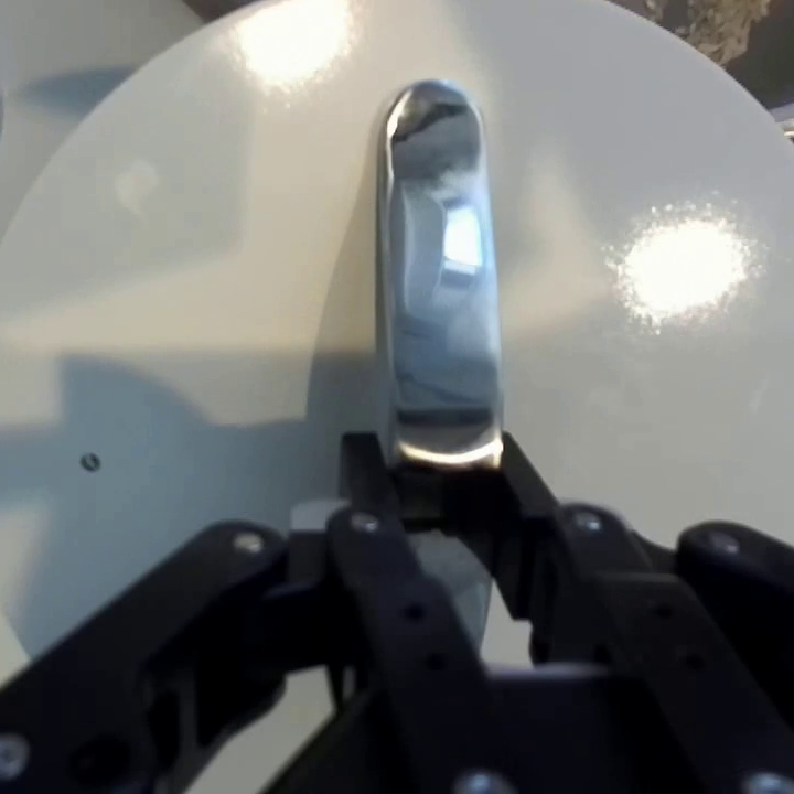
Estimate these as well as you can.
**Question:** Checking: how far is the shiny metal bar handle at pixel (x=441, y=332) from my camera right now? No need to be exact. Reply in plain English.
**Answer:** From the viewpoint of this photo, the shiny metal bar handle at pixel (x=441, y=332) is 16 cm away.

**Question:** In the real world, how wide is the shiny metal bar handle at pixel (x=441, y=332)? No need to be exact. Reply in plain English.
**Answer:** The width of the shiny metal bar handle at pixel (x=441, y=332) is 2 cm.

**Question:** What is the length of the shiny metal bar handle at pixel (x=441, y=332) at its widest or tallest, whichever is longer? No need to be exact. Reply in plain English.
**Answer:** The estimate for the length of the shiny metal bar handle at pixel (x=441, y=332) is 8 cm.

